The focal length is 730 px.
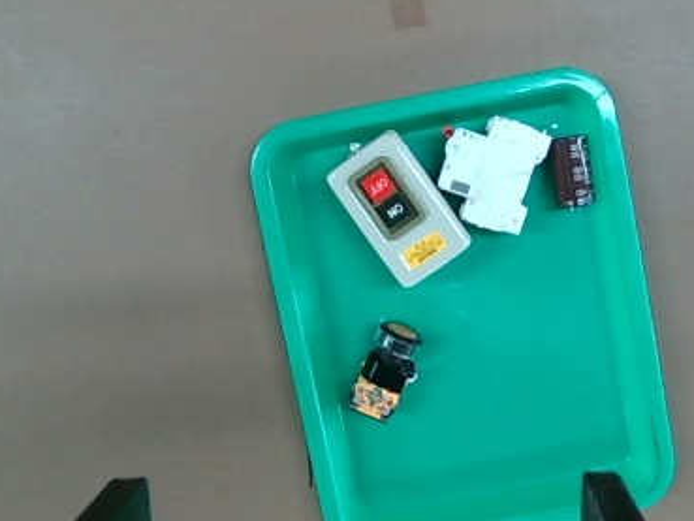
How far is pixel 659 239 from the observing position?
0.53 meters

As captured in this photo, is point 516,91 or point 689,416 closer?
point 516,91

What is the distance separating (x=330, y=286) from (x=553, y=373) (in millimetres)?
182

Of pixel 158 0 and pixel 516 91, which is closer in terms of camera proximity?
pixel 516 91

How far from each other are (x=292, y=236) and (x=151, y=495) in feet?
0.78

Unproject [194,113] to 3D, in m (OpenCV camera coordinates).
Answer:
(-0.112, -0.110, 0.547)

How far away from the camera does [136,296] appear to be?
0.57 meters

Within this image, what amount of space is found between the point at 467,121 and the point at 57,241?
1.055 feet

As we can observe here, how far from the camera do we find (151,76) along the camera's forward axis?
546 millimetres

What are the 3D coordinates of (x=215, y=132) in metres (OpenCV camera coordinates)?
(-0.097, -0.096, 0.548)

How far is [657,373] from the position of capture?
0.53 metres

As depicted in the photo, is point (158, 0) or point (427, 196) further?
point (158, 0)

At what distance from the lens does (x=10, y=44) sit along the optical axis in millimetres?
553

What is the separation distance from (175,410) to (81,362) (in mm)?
81

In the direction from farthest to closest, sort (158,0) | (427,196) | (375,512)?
1. (375,512)
2. (158,0)
3. (427,196)

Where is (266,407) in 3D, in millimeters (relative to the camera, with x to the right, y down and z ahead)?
(-61, 112, 576)

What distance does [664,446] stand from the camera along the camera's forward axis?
535mm

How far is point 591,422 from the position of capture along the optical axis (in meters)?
0.55

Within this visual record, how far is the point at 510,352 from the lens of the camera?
0.55 m

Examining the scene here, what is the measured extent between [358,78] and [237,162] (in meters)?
0.11

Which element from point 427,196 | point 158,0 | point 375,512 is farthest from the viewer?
point 375,512

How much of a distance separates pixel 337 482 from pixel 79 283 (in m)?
0.25

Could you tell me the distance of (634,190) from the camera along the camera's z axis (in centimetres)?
52.4
